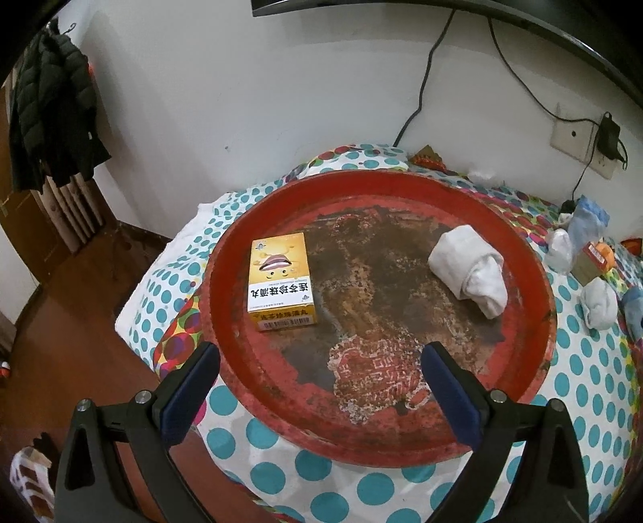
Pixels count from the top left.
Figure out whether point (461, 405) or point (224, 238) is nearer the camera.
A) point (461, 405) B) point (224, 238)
A

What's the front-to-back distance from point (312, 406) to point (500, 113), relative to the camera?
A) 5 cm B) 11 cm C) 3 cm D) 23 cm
B

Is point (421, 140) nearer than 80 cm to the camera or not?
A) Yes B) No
A

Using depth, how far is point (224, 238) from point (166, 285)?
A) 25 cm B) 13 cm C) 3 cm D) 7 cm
A

